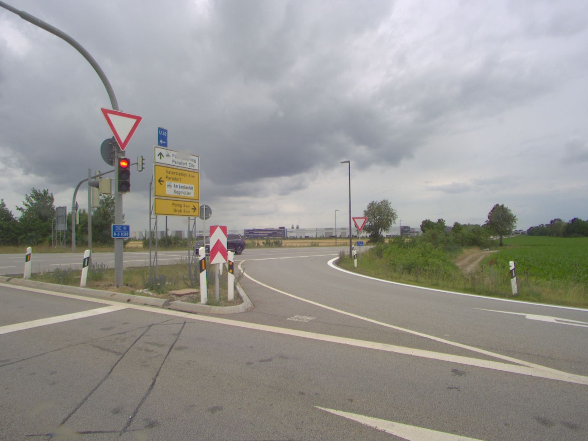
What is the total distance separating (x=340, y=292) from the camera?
9873 mm

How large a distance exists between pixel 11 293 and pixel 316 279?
9.41 m

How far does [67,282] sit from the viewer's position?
9730 millimetres

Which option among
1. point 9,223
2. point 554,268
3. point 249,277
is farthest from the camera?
point 9,223

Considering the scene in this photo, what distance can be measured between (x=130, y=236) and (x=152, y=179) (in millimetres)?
2999

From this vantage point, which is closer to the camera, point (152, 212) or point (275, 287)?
point (275, 287)

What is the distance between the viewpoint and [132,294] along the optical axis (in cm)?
801

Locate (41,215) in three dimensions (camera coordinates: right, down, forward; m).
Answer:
(-28.14, -0.54, 38.54)

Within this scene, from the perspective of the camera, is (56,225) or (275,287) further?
(56,225)

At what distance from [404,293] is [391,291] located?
0.36m

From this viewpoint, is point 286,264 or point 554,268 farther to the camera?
point 554,268

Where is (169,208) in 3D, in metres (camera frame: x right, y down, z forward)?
(-4.42, -0.42, 12.53)

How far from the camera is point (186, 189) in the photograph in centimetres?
1323

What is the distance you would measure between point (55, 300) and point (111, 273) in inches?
218

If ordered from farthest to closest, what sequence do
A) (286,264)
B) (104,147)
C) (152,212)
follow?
(286,264) → (152,212) → (104,147)

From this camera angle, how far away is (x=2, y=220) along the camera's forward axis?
36.5 metres

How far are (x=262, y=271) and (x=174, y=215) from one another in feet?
17.0

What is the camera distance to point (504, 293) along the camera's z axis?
10.9 m

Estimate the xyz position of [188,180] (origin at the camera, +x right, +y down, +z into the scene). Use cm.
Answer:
(-395, -143, 1330)

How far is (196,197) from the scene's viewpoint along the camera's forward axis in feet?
44.7

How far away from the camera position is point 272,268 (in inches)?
723

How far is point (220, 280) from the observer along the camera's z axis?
1071cm

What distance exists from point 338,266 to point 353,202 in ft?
20.9
